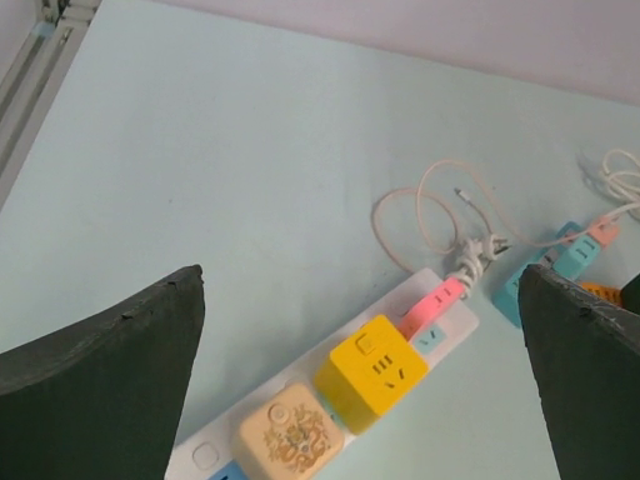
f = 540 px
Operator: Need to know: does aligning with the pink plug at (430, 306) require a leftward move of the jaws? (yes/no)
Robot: no
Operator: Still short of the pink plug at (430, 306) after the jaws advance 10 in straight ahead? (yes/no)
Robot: no
